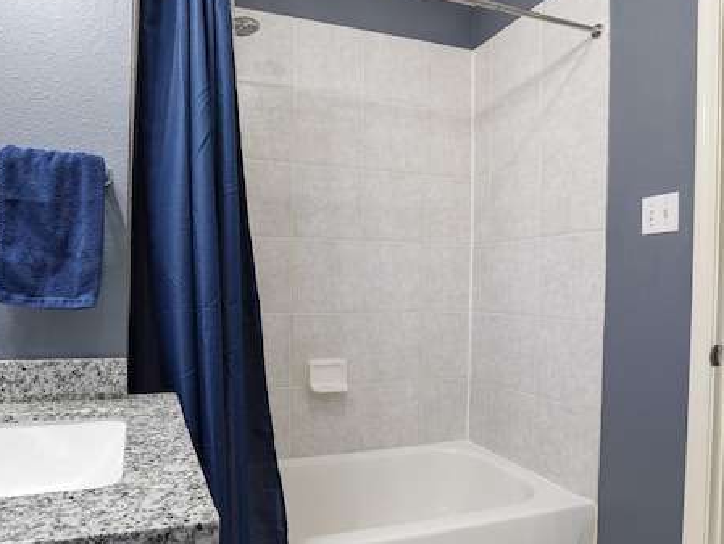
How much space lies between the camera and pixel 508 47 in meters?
2.17

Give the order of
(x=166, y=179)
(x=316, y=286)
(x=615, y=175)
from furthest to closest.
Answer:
(x=316, y=286), (x=615, y=175), (x=166, y=179)

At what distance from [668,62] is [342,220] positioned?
1161 mm

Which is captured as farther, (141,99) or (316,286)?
(316,286)

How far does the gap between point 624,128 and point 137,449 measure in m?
1.65

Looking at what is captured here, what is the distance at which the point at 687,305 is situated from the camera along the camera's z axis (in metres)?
1.43

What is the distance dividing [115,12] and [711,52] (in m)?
1.51

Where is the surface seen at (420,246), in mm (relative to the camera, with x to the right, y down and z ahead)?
(245, -111, 2218)

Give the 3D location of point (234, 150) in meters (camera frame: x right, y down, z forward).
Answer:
(-0.32, -0.30, 1.21)

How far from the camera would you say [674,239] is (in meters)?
1.48

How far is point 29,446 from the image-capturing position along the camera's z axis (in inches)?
33.7

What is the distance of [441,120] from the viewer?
229 cm

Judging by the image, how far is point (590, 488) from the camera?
1.70 meters

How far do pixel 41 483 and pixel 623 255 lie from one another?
5.48ft

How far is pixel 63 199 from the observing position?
3.35ft

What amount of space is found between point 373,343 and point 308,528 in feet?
2.58

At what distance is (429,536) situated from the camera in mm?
1408

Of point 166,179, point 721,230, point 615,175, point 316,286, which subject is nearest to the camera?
point 166,179

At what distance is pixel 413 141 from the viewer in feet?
7.28

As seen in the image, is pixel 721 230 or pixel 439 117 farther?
pixel 439 117

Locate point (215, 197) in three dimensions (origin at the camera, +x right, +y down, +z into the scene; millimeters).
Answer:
(-361, -180, 1172)

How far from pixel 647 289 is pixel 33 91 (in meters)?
1.71

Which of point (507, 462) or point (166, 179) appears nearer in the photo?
point (166, 179)
